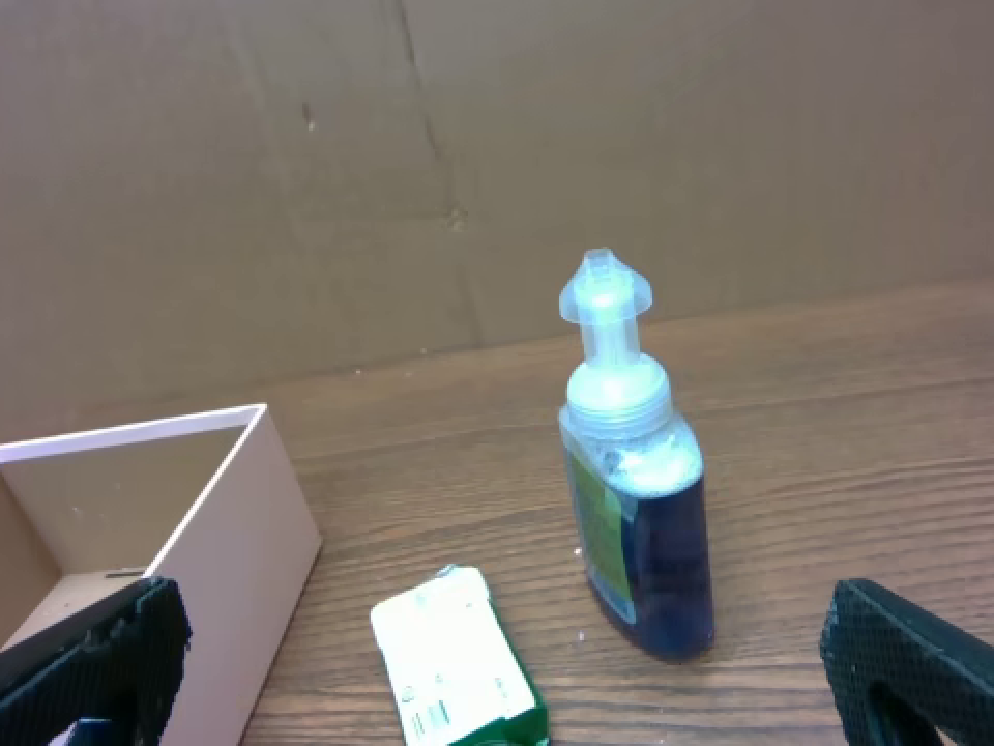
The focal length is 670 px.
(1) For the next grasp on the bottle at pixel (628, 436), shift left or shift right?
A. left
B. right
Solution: B.
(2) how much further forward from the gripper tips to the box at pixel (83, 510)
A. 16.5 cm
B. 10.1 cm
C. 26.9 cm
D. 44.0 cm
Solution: C.
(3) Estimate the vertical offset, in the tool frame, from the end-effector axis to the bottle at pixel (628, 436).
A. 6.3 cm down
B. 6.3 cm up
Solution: A.
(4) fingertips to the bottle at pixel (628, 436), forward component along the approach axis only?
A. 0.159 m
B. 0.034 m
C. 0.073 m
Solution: A.
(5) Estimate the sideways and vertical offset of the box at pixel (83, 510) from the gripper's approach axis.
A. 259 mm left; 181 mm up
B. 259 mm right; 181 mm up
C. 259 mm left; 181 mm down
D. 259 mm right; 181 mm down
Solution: C.
